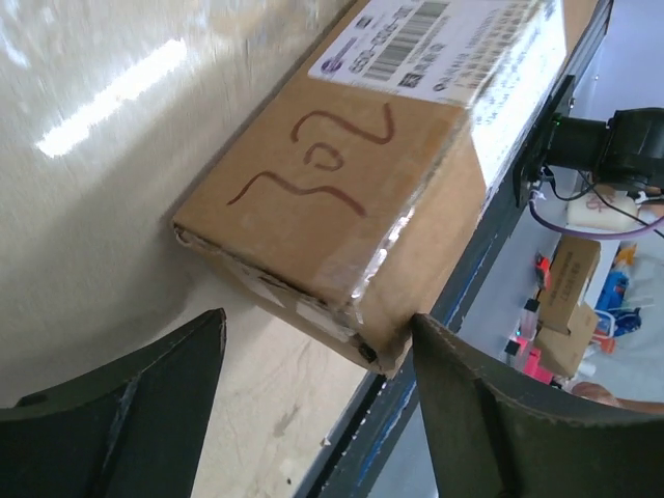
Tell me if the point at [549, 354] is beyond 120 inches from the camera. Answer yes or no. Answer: no
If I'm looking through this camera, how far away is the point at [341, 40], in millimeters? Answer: about 158 millimeters
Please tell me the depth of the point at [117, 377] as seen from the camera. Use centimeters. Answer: about 8.4 centimeters
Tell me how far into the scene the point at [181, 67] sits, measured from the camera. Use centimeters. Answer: about 12.6 centimeters
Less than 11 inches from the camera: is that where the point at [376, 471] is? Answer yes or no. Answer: no
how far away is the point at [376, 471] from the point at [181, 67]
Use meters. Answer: about 0.406 meters
